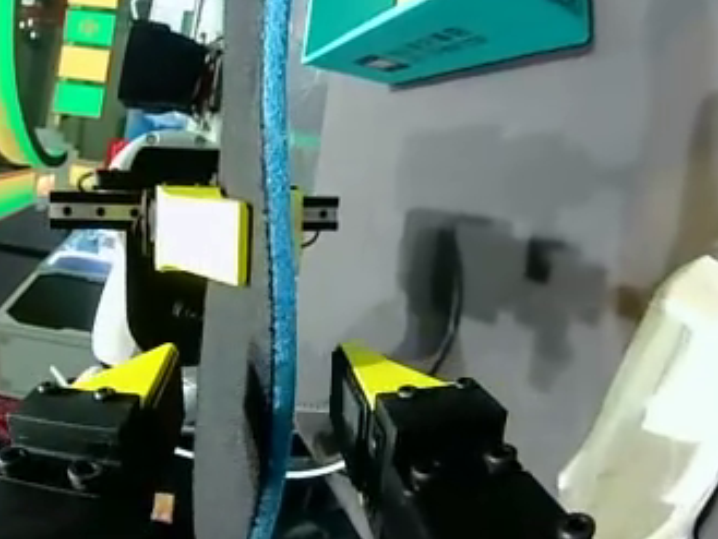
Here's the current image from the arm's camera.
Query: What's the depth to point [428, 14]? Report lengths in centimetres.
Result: about 33.1 cm
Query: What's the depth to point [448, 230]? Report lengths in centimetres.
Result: about 51.0 cm
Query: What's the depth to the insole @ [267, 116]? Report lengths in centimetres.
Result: about 8.8 cm
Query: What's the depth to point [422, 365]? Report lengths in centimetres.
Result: about 53.1 cm
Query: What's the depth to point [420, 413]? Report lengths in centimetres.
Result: about 8.9 cm
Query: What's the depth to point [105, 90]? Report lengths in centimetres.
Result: about 640.7 cm
